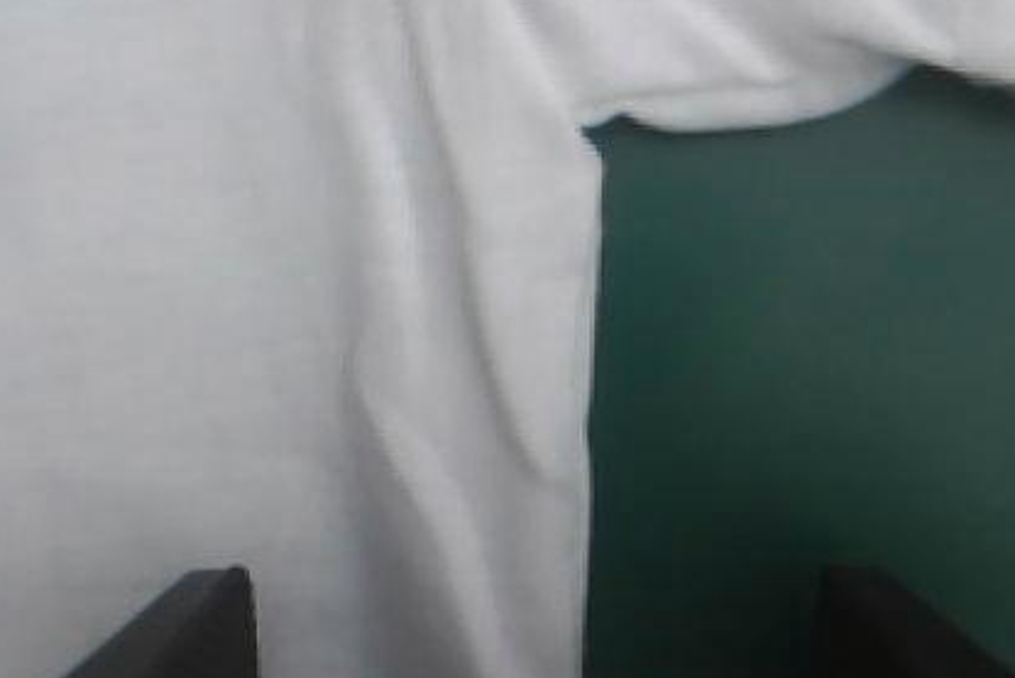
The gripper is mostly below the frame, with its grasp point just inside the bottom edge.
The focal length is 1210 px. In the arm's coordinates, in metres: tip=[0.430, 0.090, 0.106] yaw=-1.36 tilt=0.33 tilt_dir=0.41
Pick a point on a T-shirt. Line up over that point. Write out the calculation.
T-shirt: pixel (165, 162)
Spot straight below the gripper: (531, 629)
Gap right in the picture ≈ -0.039 m
Gap up in the picture ≈ 0.049 m
Picture right, in the arm's axes = (cos(yaw), sin(yaw)) = (cos(-1.36), sin(-1.36)) = (0.209, -0.978)
Picture up, in the arm's axes = (-sin(yaw), cos(yaw)) = (0.978, 0.209)
Move = gap right × picture right + gap up × picture up = -0.039 × (0.209, -0.978) + 0.049 × (0.978, 0.209) = (0.040, 0.048) m
New position = tip + move = (0.430, 0.090) + (0.040, 0.048) = (0.470, 0.138) m
Length of the move = √(0.040² + 0.048²) = 0.062 m
Lined up already (within 0.02 m)? 0.062 ≥ 0.02, so no
